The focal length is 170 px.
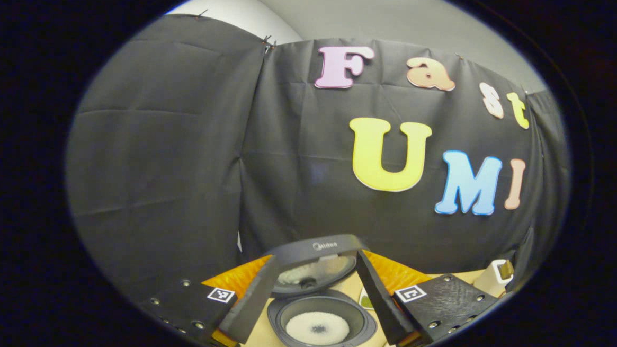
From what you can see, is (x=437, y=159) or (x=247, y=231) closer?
(x=437, y=159)

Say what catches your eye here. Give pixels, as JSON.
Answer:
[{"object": "open cooker", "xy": [321, 327]}]

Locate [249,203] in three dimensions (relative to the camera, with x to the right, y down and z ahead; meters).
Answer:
(-0.326, 0.187, 0.882)

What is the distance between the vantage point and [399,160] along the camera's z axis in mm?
644

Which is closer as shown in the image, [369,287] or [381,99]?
[369,287]

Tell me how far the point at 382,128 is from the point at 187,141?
2.800ft

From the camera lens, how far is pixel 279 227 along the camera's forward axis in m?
0.885

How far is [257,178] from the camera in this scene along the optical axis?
2.854 feet

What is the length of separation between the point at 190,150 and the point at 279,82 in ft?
2.026

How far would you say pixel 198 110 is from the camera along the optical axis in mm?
609

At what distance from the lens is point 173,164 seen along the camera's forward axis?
1.812ft

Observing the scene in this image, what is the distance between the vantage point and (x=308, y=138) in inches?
30.53

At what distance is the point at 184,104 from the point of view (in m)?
0.539

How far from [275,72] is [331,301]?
120.9cm

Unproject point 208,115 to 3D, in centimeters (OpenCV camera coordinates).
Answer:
(-47.9, -30.9, 65.9)

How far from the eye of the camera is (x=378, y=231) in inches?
26.91

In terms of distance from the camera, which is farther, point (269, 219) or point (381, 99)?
point (269, 219)

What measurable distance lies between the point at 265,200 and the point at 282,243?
301 mm
